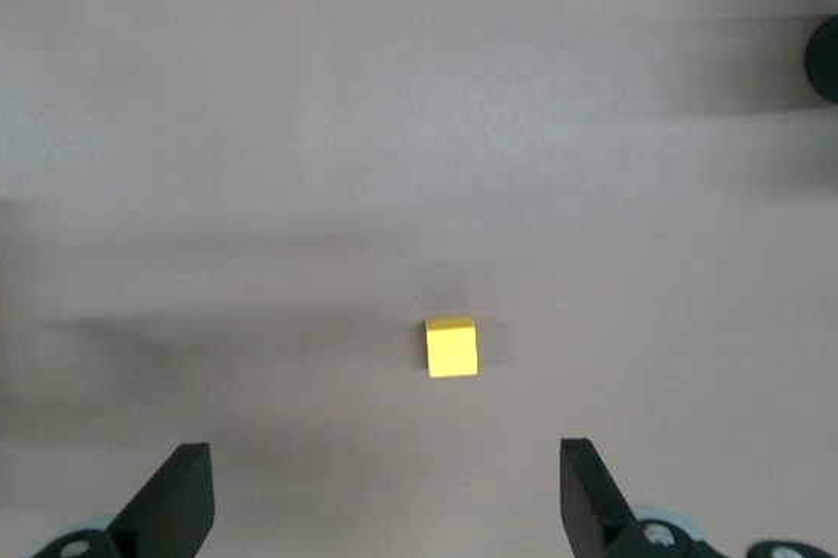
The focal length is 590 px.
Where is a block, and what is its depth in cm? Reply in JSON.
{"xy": [451, 347], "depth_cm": 60.1}
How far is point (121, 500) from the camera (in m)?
0.67
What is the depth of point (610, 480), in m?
0.14
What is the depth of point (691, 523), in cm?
67.6
